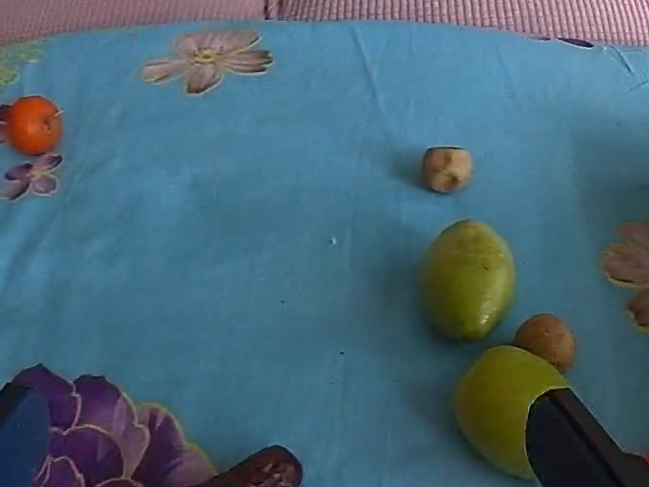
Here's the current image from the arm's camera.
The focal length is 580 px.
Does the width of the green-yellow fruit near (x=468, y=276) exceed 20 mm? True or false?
True
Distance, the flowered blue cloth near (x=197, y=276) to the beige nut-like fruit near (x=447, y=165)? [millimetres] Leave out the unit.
128
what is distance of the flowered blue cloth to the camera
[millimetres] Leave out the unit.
254
